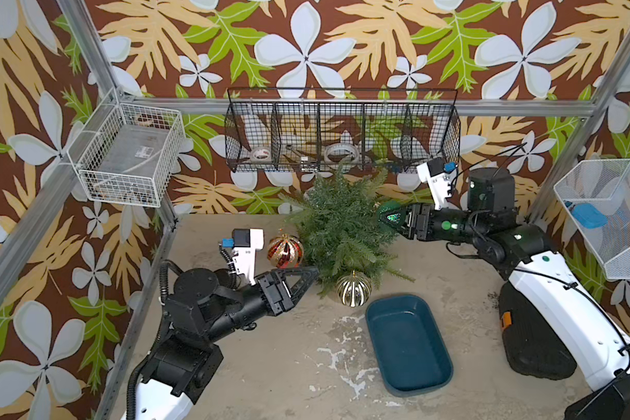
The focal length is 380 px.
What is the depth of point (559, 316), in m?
0.494
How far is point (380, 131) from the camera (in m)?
1.006
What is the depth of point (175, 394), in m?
0.477
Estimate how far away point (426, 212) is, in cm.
64.0
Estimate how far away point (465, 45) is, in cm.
85.0
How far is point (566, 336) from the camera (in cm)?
49.1
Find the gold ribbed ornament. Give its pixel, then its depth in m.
(353, 290), 0.754 m
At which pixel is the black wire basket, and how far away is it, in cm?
(321, 129), 99.0 cm
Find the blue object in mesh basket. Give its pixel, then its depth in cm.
(590, 216), 87.7 cm
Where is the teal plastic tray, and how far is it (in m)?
(413, 356), 0.921 m
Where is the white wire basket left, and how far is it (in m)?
(124, 151), 0.876 m
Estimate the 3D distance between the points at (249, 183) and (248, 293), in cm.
67.6
